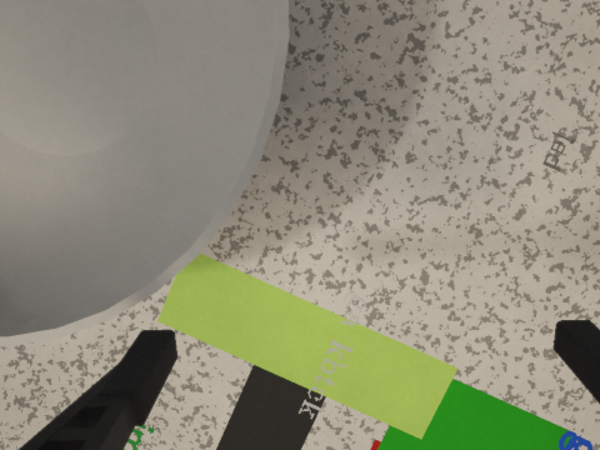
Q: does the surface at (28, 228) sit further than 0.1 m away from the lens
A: yes
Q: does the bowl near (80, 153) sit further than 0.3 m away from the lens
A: no
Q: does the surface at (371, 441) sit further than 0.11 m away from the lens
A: yes
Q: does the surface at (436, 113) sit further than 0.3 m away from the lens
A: no
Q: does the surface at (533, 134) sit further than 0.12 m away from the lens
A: yes
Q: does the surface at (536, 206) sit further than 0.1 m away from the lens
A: yes
